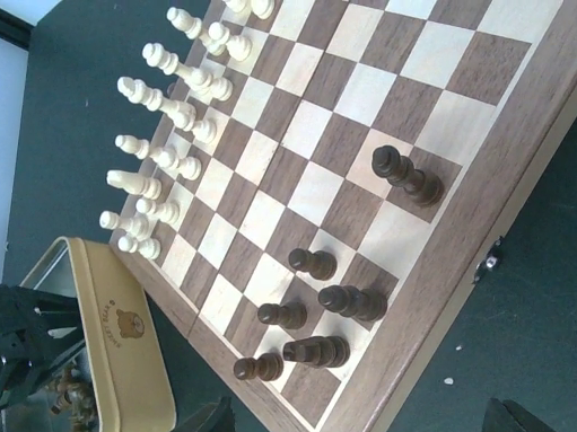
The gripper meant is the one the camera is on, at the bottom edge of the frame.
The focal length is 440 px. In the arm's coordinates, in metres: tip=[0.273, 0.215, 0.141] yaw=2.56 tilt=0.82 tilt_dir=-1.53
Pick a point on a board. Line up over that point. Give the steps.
Board: at (475, 87)
Where the gripper would land: (511, 387)
Gap right in the picture ≈ 0.000 m
Gap up in the picture ≈ 0.139 m
Picture right, in the arm's axes = (cos(yaw), sin(yaw)) = (cos(2.56), sin(2.56)) = (-0.836, 0.549)
Picture up, in the arm's axes = (-sin(yaw), cos(yaw)) = (-0.549, -0.836)
Move = gap right × picture right + gap up × picture up = 0.000 × (-0.836, 0.549) + 0.139 × (-0.549, -0.836) = (-0.076, -0.116) m
Target = tip + move = (0.273, 0.215) + (-0.076, -0.116) = (0.197, 0.099) m
Length of the move = √((-0.076)² + (-0.116)²) = 0.139 m
Lined up before the move (within 0.02 m)? 0.139 ≥ 0.02, so no
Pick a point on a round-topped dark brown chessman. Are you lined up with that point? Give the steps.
Round-topped dark brown chessman: at (425, 188)
Where the gripper would land: (511, 387)
Gap right in the picture ≈ -0.023 m
Gap up in the picture ≈ 0.089 m
Picture right, in the arm's axes = (cos(yaw), sin(yaw)) = (cos(2.56), sin(2.56)) = (-0.836, 0.549)
Picture up, in the arm's axes = (-sin(yaw), cos(yaw)) = (-0.549, -0.836)
Move = gap right × picture right + gap up × picture up = -0.023 × (-0.836, 0.549) + 0.089 × (-0.549, -0.836) = (-0.030, -0.087) m
Target = tip + move = (0.273, 0.215) + (-0.030, -0.087) = (0.243, 0.128) m
Length of the move = √((-0.030)² + (-0.087)²) = 0.092 m
Lined up (within 0.02 m)? 0.092 ≥ 0.02, so no
